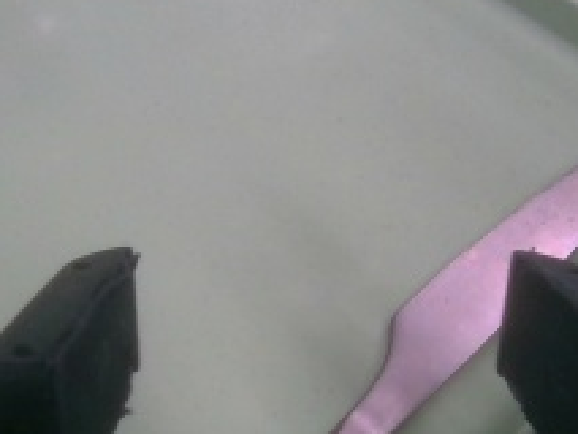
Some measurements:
**Question:** I want to know how far the spot at pixel (400, 267) is from the camera. Tell me briefly.
**Answer:** 16.5 centimeters or so.

**Question:** I want to know how far the knife seen at (489, 283) is from the camera. Tell me briefly.
**Answer:** 15.7 centimeters or so.

**Question:** I want to know how far the green tray seen at (28, 99) is from the camera. Tell me briefly.
**Answer:** 20.4 centimeters or so.

**Question:** I want to know how far the spot at pixel (93, 218) is from the camera. Tell me briefly.
**Answer:** 18.3 centimeters or so.

**Question:** I want to know how far the spot at pixel (527, 134) is from the camera. Tell me briefly.
**Answer:** 17.5 centimeters or so.

**Question:** I want to know how far the spot at pixel (275, 166) is from the camera. Tell me briefly.
**Answer:** 18.2 centimeters or so.

**Question:** How much larger is the depth of the spot at pixel (52, 44) than that of the spot at pixel (370, 321)? Tell me briefly.
**Answer:** About 5.2 centimeters.

**Question:** what's the real distance the green tray seen at (28, 99) to the knife seen at (489, 283)
Answer in a sentence.
**Answer:** The distance is about 16.2 centimeters.

